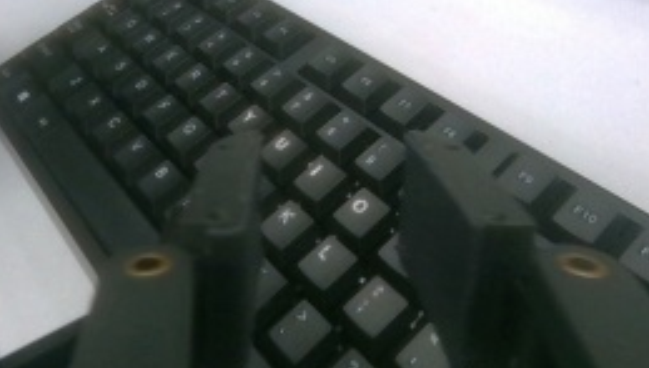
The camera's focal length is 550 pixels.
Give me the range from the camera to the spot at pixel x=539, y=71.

About 22.3 cm.

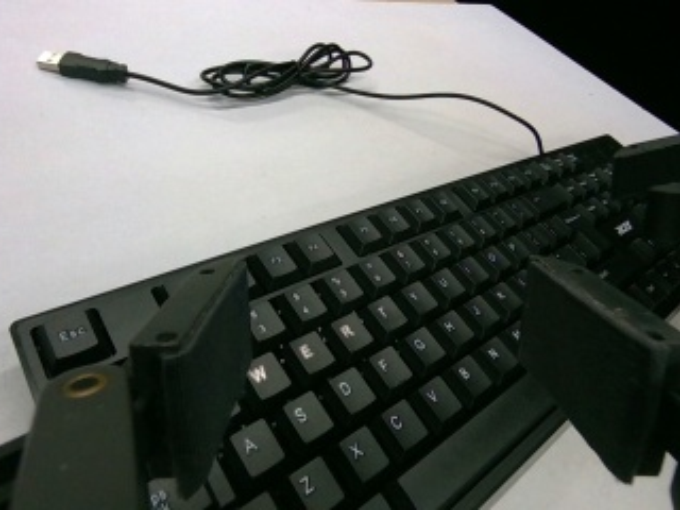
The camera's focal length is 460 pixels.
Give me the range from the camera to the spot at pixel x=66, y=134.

About 23.2 cm.

